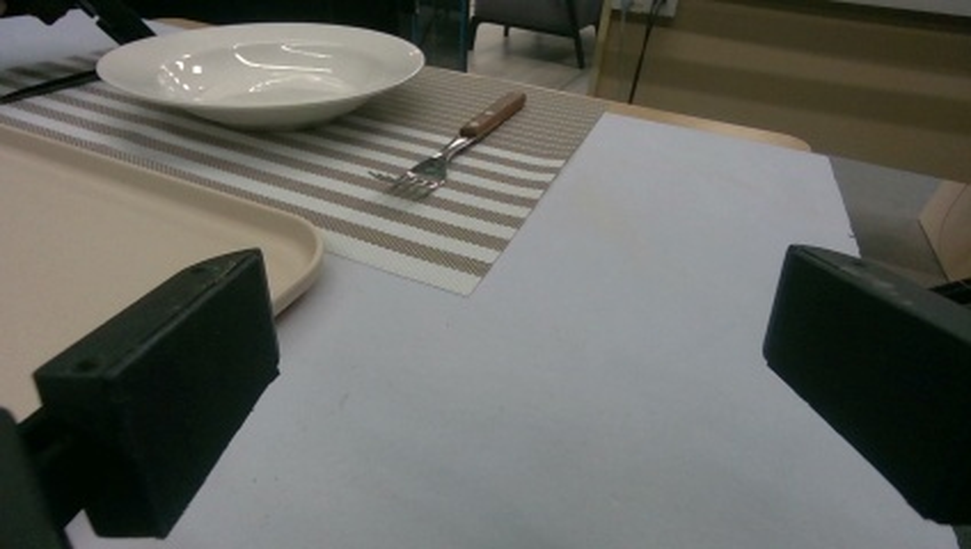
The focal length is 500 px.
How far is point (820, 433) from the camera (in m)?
0.16
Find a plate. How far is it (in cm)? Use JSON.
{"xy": [264, 74], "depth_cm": 40.3}
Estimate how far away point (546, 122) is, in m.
0.39
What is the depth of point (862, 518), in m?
0.14
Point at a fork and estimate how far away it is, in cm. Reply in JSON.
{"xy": [422, 177], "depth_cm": 29.5}
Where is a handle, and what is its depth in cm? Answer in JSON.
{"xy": [500, 110], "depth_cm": 36.8}
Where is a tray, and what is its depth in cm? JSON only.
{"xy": [108, 225], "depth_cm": 23.0}
